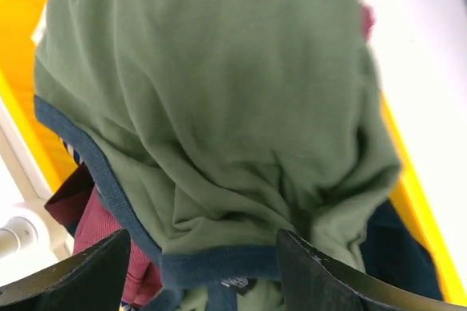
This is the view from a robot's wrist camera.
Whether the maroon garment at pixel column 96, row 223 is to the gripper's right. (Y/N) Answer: N.
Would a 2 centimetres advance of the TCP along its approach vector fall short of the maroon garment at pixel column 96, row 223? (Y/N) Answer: Y.
